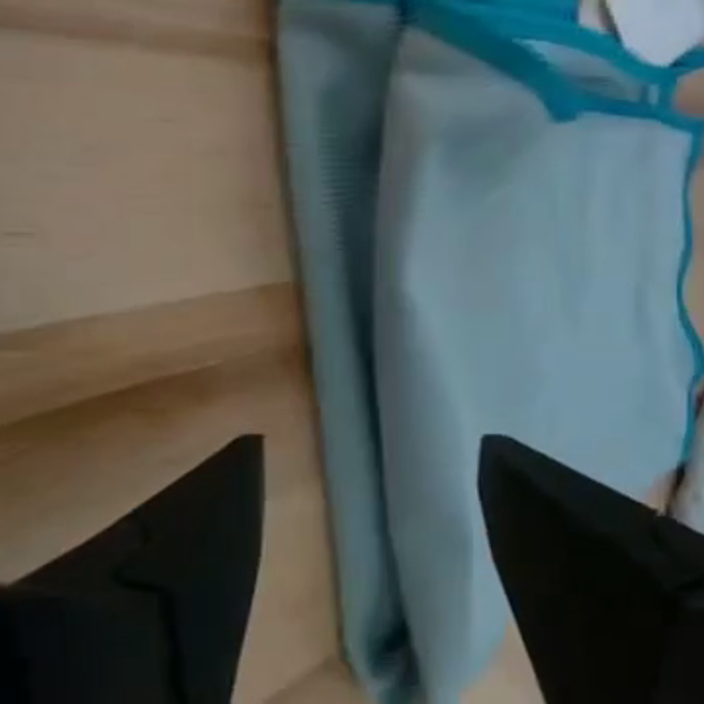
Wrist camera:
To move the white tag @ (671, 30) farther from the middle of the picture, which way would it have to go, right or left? right
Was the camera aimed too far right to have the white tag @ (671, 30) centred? no
